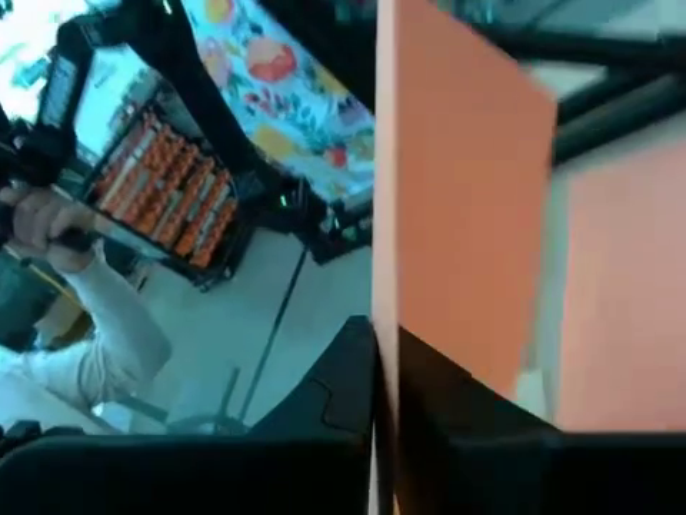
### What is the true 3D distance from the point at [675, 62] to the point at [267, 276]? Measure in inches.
~109.6 in.

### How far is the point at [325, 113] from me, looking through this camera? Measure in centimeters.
~229.6 cm.

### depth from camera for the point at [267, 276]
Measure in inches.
~118.7 in.

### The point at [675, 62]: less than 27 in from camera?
Yes.

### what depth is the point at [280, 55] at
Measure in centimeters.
~209.8 cm.

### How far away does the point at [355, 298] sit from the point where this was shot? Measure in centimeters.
~214.4 cm.

